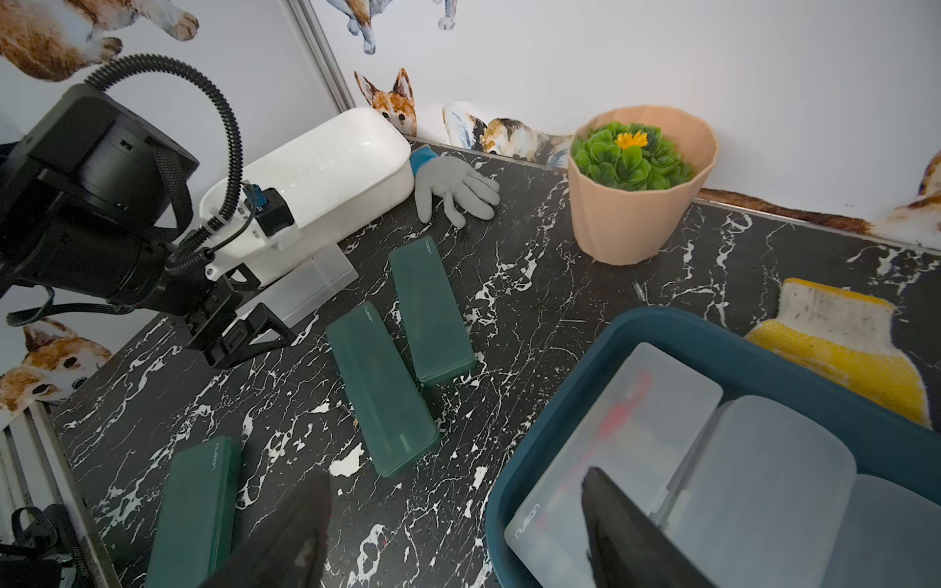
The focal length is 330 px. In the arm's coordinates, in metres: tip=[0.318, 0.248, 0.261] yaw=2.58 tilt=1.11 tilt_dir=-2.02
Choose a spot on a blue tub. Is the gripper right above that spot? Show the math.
Blue tub: at (535, 432)
Going straight down, the gripper lands at: (515, 531)
Gap right in the image ~ 0.023 m
Gap up in the image ~ 0.061 m
Image right, in the arm's axes = (cos(yaw), sin(yaw)) = (cos(2.58), sin(2.58)) = (-0.846, 0.533)
Image up, in the arm's axes = (-sin(yaw), cos(yaw)) = (-0.533, -0.846)
Move = gap right * image right + gap up * image up = 0.023 * (-0.846, 0.533) + 0.061 * (-0.533, -0.846) = (-0.052, -0.039) m
Goal = tip + move = (0.318, 0.248) + (-0.052, -0.039) = (0.266, 0.209) m
Length of the move = sqrt((-0.052)**2 + (-0.039)**2) = 0.065 m
Lined up (within 0.02 m)? 0.065 >= 0.02, so no
